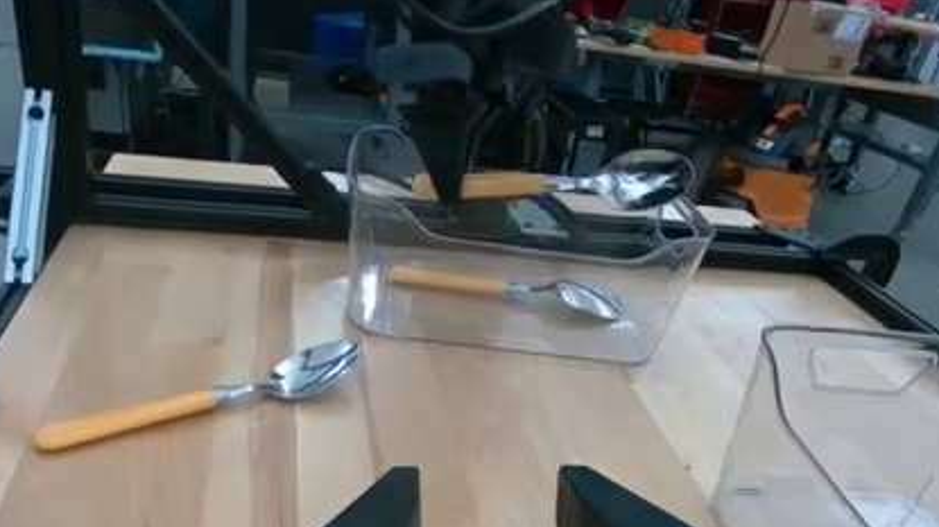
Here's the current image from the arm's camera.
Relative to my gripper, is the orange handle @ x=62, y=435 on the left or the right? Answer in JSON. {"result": "left"}
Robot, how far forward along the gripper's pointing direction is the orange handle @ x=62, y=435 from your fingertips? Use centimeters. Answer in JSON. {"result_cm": 24}
